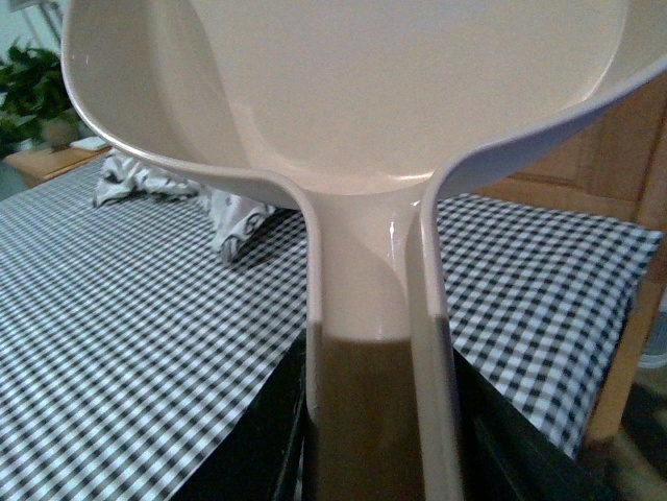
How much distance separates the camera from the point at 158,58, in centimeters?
19cm
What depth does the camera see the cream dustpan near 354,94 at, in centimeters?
18cm
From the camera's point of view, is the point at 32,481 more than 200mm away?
yep
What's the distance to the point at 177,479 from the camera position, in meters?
0.39m
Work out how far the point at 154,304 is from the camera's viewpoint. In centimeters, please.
63cm
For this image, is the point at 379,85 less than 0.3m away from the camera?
yep
